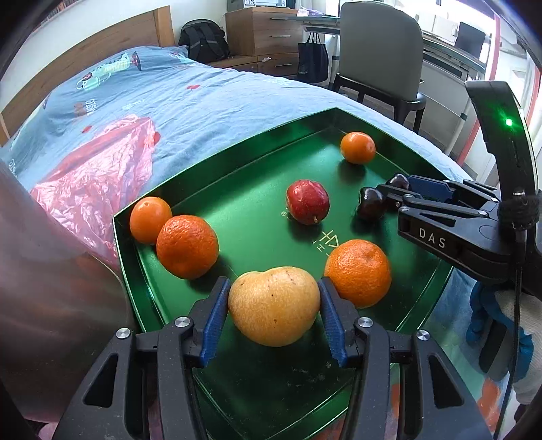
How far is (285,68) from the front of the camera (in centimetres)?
128.2

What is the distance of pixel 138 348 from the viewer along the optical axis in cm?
6.0

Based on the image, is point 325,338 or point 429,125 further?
point 429,125

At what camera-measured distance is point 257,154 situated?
0.716ft

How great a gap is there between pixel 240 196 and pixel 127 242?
0.12 metres

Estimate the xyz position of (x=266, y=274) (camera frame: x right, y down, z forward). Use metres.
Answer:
(-0.003, 0.023, 0.104)

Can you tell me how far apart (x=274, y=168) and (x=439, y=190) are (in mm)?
171

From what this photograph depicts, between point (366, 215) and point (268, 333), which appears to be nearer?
point (268, 333)

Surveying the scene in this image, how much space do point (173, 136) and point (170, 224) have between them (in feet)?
0.69

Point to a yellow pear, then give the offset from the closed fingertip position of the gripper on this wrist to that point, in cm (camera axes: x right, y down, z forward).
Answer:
(275, 304), offset (0.2, 0.0, -3.9)

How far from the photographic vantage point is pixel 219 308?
92mm

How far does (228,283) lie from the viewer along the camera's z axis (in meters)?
0.11

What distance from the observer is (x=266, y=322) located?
9.1cm

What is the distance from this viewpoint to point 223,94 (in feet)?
1.21

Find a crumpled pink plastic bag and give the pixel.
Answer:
(91, 183)

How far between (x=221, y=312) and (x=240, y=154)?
0.532 feet

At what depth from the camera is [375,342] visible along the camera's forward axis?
0.06 metres

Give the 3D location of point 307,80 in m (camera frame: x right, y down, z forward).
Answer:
(0.259, -1.068, 1.211)
